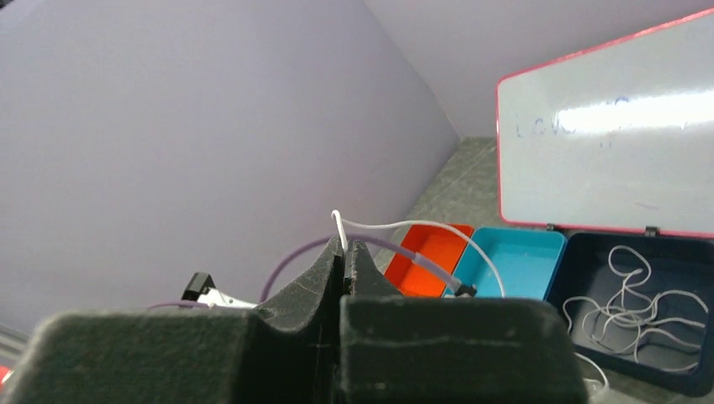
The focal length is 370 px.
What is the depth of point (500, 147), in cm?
74.9
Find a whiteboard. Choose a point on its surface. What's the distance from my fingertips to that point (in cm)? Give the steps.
Where the fingertips would meet: pixel (349, 246), depth ≈ 14.9 cm
Whiteboard: pixel (605, 117), depth ≈ 57.9 cm
Ahead = object depth - fingertip depth = 57.9 - 14.9 = 43.0 cm
Right of the fingertips ≈ 39.3 cm
Down from the fingertips ≈ -15.1 cm
Straight-line distance = √(ahead² + right² + down²) = √(43.0² + 39.3² + (-15.1)²) = 60.2 cm
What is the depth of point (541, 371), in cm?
3.0
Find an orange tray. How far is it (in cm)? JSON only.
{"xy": [432, 241], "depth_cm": 89.2}
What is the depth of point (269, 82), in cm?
82.7
